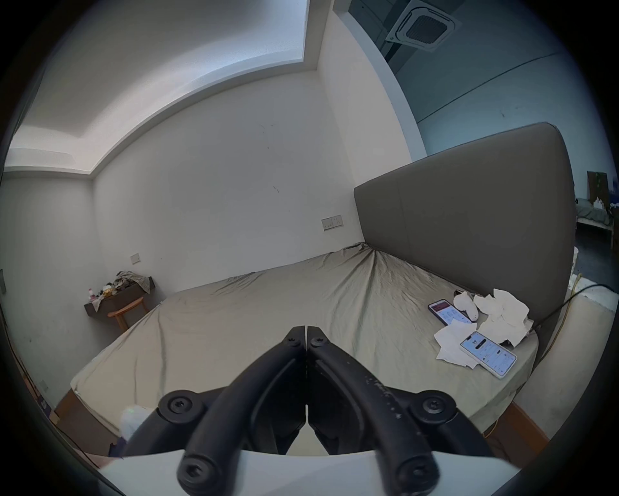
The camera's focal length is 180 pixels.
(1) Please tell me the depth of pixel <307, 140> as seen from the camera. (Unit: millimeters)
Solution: Roughly 1453 millimeters
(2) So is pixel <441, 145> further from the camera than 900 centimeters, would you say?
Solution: No
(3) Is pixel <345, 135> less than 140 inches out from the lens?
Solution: Yes
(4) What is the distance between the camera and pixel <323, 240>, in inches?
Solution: Roughly 63.7 inches
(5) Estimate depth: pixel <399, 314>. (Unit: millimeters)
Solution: Roughly 549 millimeters
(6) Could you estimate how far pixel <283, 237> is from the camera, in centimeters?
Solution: Roughly 158.3 centimeters
